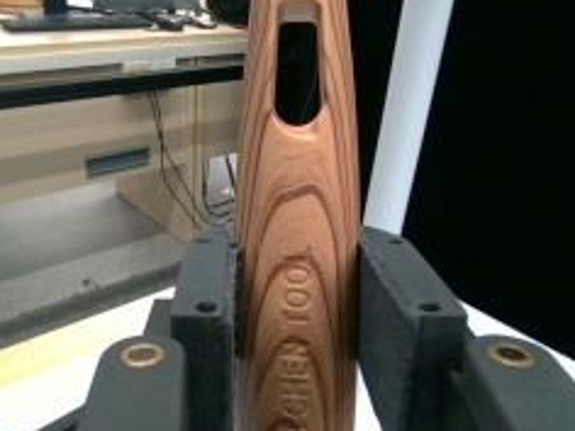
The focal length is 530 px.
Between the point at (x=542, y=317) and the point at (x=466, y=71), how far is it? [feet]
=> about 2.0 ft
Give me the depth of the point at (x=483, y=35). [feet]
=> about 4.0 ft
Checking: how far is the point at (x=483, y=35) from the point at (x=395, y=334)? [feet]
=> about 4.2 ft
distance from camera to the point at (x=395, y=334)? [feet]
=> about 0.3 ft
Which of the point at (x=93, y=84) and the point at (x=542, y=317) is the camera farther from?
=> the point at (x=542, y=317)
